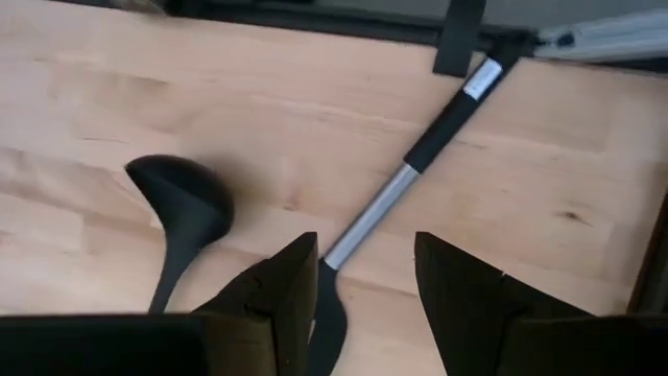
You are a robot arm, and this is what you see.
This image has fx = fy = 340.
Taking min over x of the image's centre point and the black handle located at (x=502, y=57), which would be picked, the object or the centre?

The centre

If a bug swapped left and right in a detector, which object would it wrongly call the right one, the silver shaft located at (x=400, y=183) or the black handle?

The silver shaft

